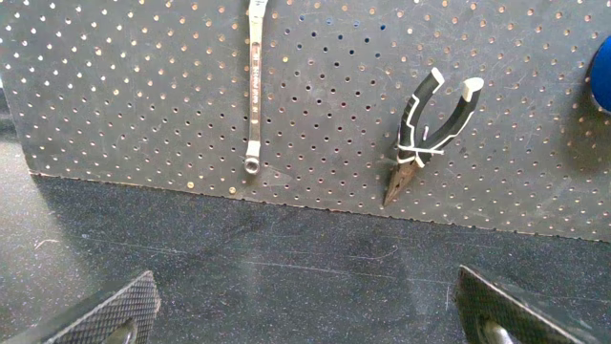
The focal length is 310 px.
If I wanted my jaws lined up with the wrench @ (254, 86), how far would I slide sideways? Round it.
Left 6 cm.

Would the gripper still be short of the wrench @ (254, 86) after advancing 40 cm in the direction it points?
No.

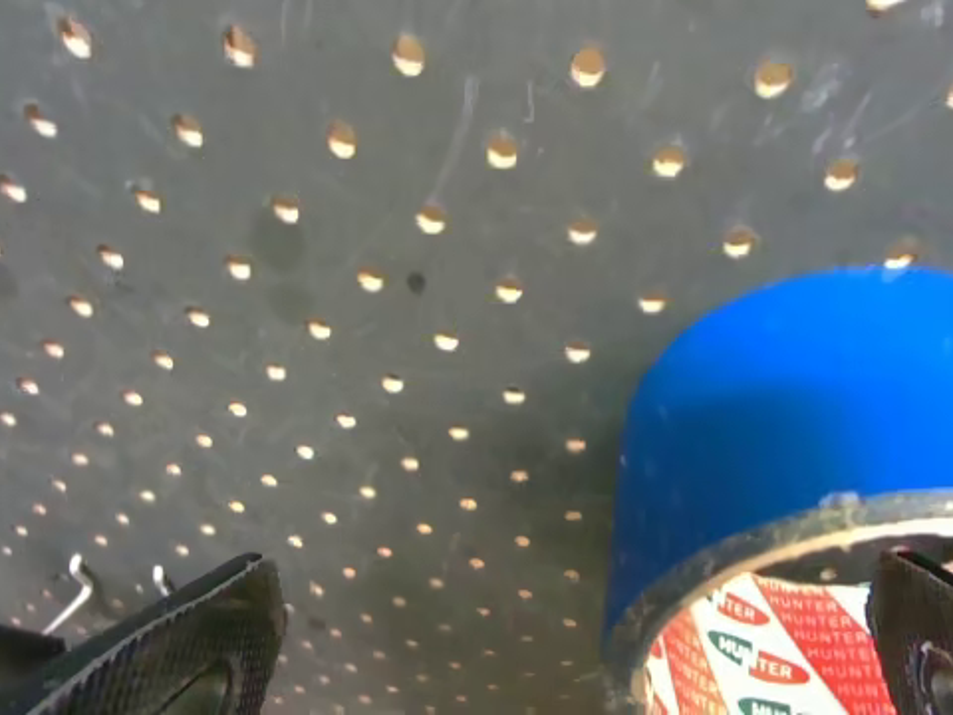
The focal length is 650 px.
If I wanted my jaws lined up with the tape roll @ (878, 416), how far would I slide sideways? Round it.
Right 4 cm.

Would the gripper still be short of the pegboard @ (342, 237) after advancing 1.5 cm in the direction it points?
Yes.

